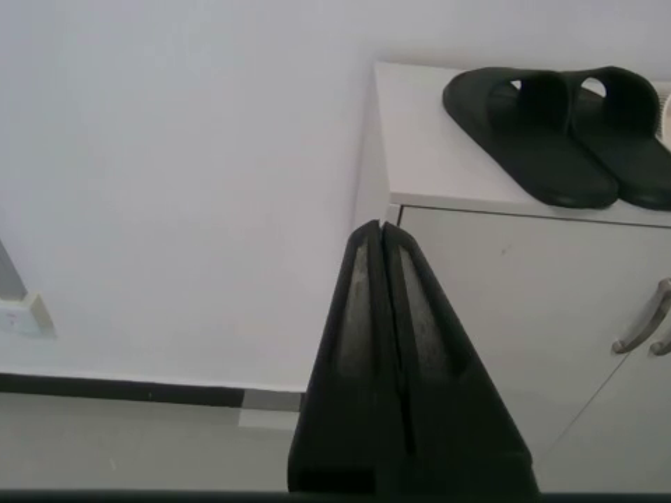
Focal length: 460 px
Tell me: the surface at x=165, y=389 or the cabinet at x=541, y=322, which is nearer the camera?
The cabinet at x=541, y=322
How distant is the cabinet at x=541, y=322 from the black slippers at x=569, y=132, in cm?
11.7 cm
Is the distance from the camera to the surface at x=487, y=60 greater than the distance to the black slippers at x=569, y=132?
Yes
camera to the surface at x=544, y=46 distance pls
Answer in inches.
14.8 in
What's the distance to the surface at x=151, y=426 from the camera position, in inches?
25.7 in
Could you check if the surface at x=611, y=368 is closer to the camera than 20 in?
Yes
